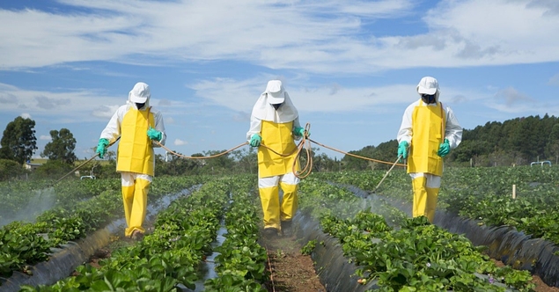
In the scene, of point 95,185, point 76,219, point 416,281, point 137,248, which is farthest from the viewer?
point 95,185

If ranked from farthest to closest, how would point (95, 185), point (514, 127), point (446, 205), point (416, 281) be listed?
point (514, 127) > point (95, 185) > point (446, 205) > point (416, 281)

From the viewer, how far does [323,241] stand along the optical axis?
7973 millimetres

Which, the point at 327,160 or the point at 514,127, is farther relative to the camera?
the point at 514,127

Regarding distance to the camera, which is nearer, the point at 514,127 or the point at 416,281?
the point at 416,281

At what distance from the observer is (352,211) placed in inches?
358

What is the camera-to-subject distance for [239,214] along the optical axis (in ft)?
30.9

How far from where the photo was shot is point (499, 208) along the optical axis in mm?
9008

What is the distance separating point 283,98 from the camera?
8859mm

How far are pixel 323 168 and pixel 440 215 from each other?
36216 mm

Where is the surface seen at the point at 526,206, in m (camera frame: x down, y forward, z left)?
(0.82, 8.66, -3.35)

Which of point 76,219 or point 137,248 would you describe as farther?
point 76,219

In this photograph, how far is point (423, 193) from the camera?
8.20 meters

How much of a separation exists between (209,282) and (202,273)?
4.84ft

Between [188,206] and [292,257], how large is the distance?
297 cm

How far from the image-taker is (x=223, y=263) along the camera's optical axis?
5422 millimetres

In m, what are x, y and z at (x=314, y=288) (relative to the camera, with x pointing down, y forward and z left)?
(1.52, 6.82, -0.38)

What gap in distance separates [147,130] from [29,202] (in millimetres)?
5022

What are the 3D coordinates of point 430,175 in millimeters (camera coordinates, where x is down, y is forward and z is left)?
(382, 8281, -1964)

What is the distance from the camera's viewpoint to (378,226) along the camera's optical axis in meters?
7.12

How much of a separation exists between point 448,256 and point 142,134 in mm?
4743

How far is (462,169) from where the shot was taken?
33531 millimetres

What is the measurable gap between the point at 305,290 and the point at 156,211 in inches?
331
